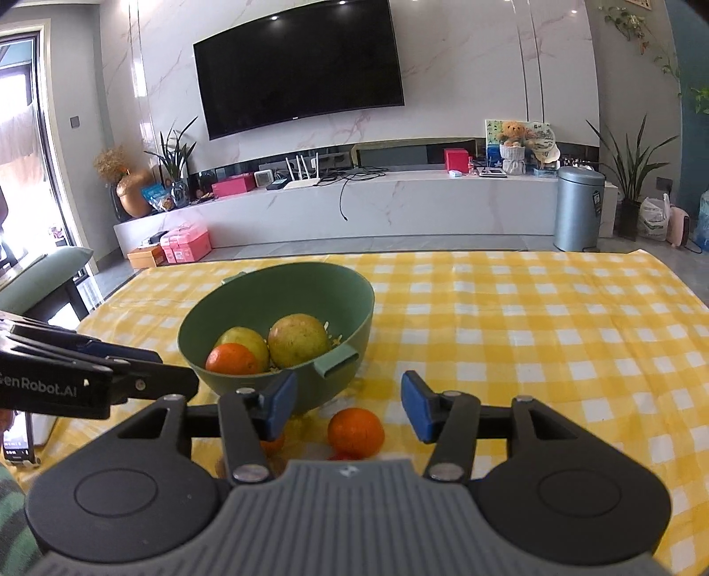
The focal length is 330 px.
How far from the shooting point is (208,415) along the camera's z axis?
8.8 cm

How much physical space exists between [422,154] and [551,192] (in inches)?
30.00

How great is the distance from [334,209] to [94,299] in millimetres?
1733

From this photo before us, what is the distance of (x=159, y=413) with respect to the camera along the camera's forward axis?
0.252ft

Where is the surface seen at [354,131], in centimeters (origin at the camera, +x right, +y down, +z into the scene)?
(2.7, -94.8, 172.2)

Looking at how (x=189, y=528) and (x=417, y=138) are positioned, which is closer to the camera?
(x=189, y=528)

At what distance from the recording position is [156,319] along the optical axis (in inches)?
19.24

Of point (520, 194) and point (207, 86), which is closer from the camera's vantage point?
point (520, 194)

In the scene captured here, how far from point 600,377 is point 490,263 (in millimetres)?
275

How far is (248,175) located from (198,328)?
186.3cm

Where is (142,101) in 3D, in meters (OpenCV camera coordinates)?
(-1.549, -1.472, 1.792)

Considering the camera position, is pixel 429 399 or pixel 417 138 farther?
pixel 417 138

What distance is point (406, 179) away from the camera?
1.584 meters

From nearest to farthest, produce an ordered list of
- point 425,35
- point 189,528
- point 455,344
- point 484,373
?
point 189,528 < point 484,373 < point 455,344 < point 425,35

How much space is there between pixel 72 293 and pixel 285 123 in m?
1.517

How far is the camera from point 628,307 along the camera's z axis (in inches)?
13.36

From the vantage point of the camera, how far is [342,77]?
1486 mm

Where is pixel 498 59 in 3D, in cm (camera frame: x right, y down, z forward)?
(80.5, -129.3, 131.4)

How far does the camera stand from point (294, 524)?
0.133ft

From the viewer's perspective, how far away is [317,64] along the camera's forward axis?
1.460 m

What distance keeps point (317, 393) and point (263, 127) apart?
1.962 meters

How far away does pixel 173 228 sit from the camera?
1991 mm

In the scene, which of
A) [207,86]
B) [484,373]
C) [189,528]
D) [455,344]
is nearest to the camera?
[189,528]
